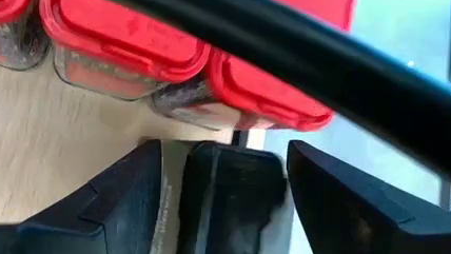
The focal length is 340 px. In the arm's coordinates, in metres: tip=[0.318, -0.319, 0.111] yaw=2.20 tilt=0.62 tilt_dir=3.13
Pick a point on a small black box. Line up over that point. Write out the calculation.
Small black box: at (220, 210)
Where the gripper would land: (228, 154)
Gap right in the image ≈ -0.009 m
Gap up in the image ≈ -0.014 m
Image right, in the arm's axes = (cos(yaw), sin(yaw)) = (cos(2.20), sin(2.20)) = (-0.589, 0.808)
Image up, in the arm's axes = (-sin(yaw), cos(yaw)) = (-0.808, -0.589)
Move = gap right × image right + gap up × image up = -0.009 × (-0.589, 0.808) + (-0.014) × (-0.808, -0.589) = (0.017, 0.001) m
Target = tip + move = (0.318, -0.319) + (0.017, 0.001) = (0.335, -0.318) m
Distance to move = √(0.017² + 0.001²) = 0.017 m
Lined up already (within 0.02 m)? 0.017 < 0.02, so yes
